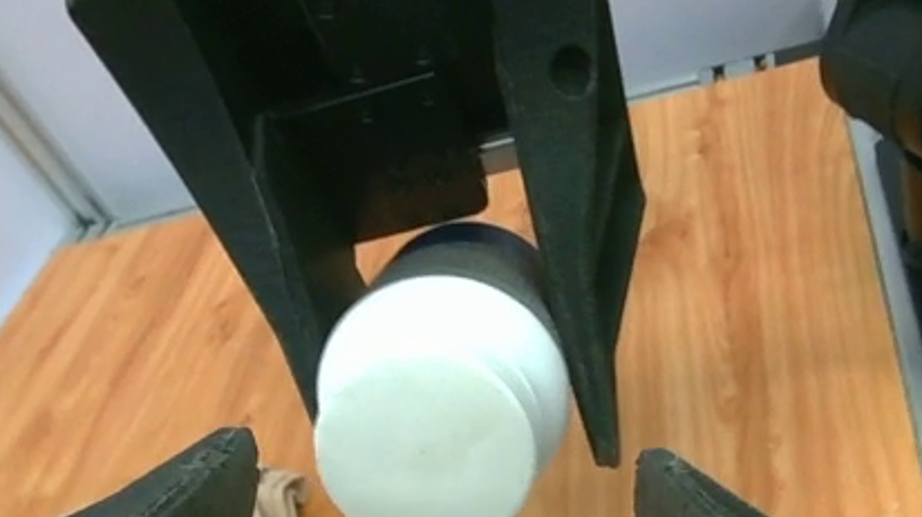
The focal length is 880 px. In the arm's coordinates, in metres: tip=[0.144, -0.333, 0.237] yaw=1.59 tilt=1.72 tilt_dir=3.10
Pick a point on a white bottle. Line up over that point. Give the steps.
White bottle: at (441, 424)
Spot straight below the gripper: (443, 456)
Error right in the image ~ 0.002 m
Error up in the image ~ 0.002 m
Image right, in the arm's axes = (cos(yaw), sin(yaw)) = (cos(1.59), sin(1.59)) = (-0.019, 1.000)
Image up, in the arm's axes = (-sin(yaw), cos(yaw)) = (-1.000, -0.019)
Move = error right * image right + error up * image up = 0.002 * (-0.019, 1.000) + 0.002 * (-1.000, -0.019) = (-0.002, 0.002) m
Target = tip + move = (0.144, -0.333) + (-0.002, 0.002) = (0.142, -0.331) m
Length of the move = sqrt((-0.002)**2 + 0.002**2) = 0.003 m
Lined up to begin with (within 0.02 m)? 0.003 < 0.02, so yes
